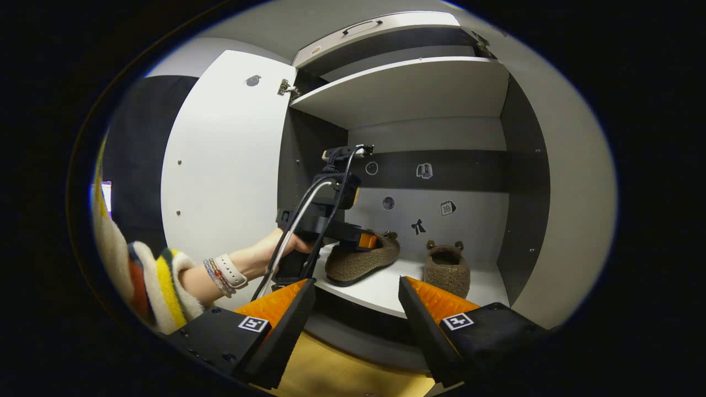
Operator: What is the distance between the camera and pixel <310, 78>, in centimeters? Reply in plain English.
Robot: Roughly 40.9 centimeters from the viewpoint.
Operator: How far back from the lens is pixel <443, 272>, in centimeters? Reply in plain English.
Robot: Its depth is about 19.4 centimeters.
Operator: Estimate depth: pixel <456, 207>. [centimeters] Reply in plain English.
Robot: It's 39.6 centimeters away.
Operator: what is distance of pixel <404, 250> to the camera
[centimeters] Reply in plain English.
Robot: The camera is 48.2 centimeters from pixel <404, 250>.
